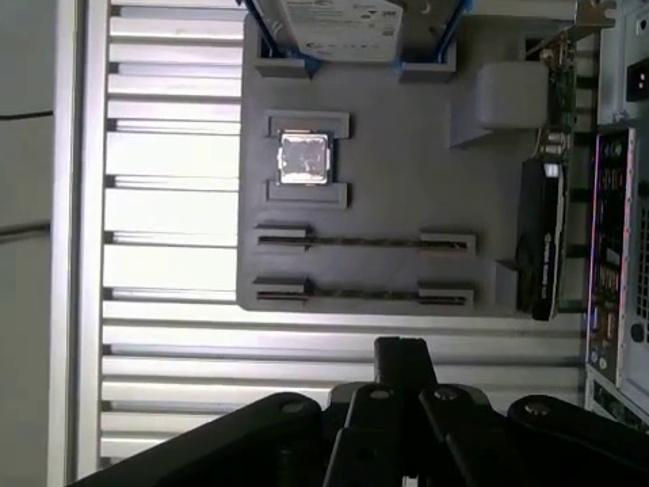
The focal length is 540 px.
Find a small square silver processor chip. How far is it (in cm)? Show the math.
Position in the image: (304, 152)
Edges: (278, 158), (329, 158)
Apparent size = 329 - 278 = 51 px
True size ≈ 3.4 cm
Depth = focal length × true size / apparent size = 540 × 3.4 / 51 = 36.0 cm
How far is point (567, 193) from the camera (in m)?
0.29
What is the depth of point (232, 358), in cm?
37.4
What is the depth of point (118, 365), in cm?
37.4
